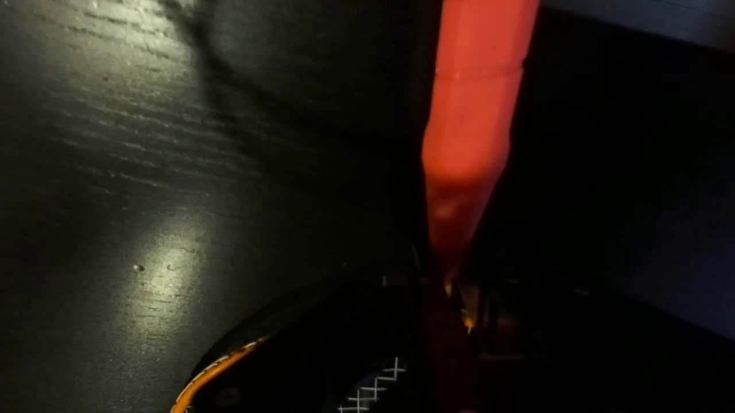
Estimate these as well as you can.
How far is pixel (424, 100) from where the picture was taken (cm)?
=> around 15.1 centimeters
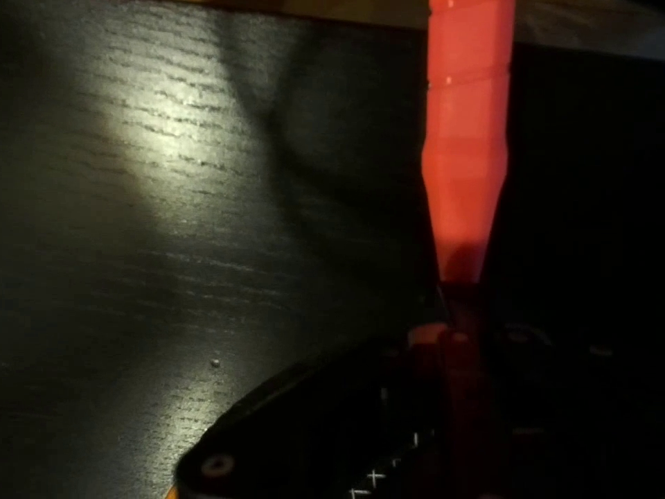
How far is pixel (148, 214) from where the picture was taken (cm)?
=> around 19.8 centimeters
